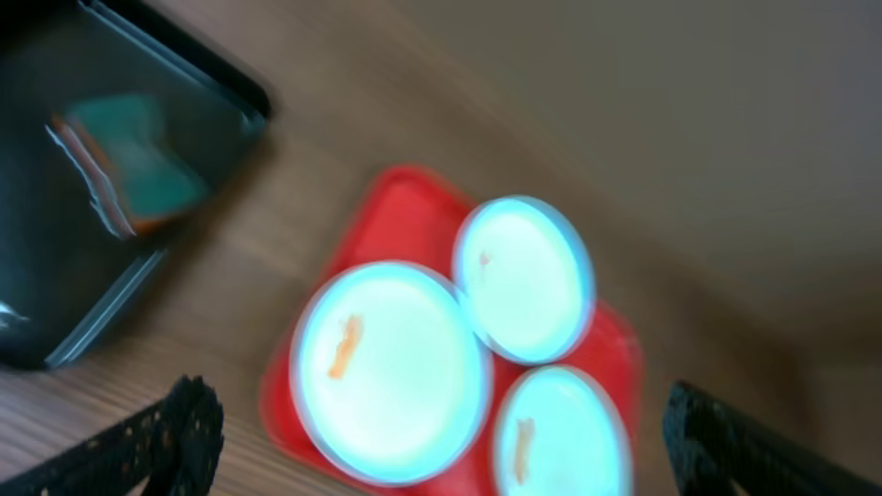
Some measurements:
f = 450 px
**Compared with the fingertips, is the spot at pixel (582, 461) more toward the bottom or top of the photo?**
The spot at pixel (582, 461) is nearer the bottom of the photo than the fingertips.

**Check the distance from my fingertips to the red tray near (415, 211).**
The gap is 39.0 cm.

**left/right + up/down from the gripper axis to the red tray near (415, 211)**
The gripper should go 2.8 cm to the left and 10.2 cm down.

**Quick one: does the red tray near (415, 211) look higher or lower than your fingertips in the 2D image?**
In the 2D image, the red tray near (415, 211) appears higher than the fingertips.

